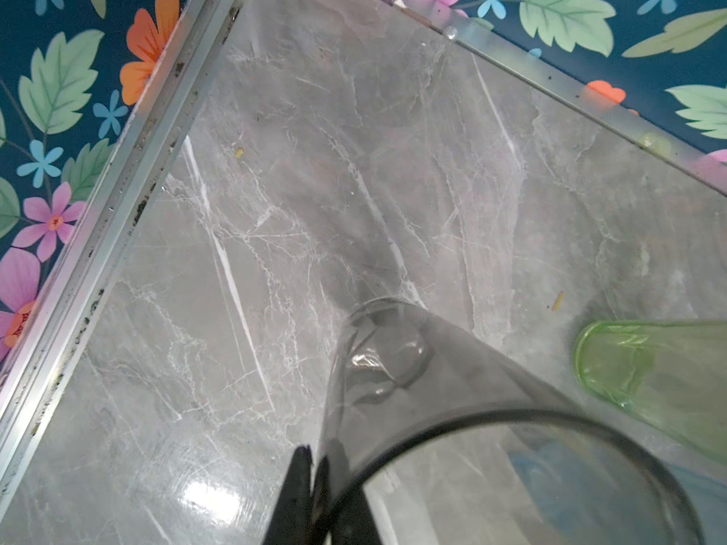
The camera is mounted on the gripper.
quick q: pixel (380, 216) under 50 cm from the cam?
Yes.
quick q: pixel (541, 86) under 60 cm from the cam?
Yes.
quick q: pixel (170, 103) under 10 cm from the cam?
No.
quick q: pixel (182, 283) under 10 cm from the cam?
No.
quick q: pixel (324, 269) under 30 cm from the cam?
Yes.
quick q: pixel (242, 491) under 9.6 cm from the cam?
No.
